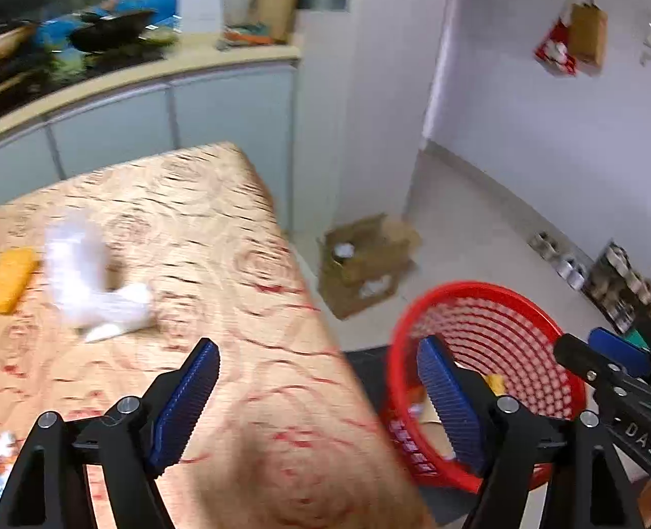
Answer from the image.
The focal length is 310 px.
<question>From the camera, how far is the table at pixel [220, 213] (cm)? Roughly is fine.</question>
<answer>32 centimetres</answer>
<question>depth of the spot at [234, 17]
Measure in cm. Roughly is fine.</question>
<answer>93 centimetres</answer>
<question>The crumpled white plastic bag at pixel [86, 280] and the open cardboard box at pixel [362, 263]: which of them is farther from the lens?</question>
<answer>the open cardboard box</answer>
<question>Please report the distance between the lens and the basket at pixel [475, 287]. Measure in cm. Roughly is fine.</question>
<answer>29 centimetres</answer>
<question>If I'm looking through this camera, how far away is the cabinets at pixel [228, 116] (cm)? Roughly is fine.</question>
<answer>81 centimetres</answer>
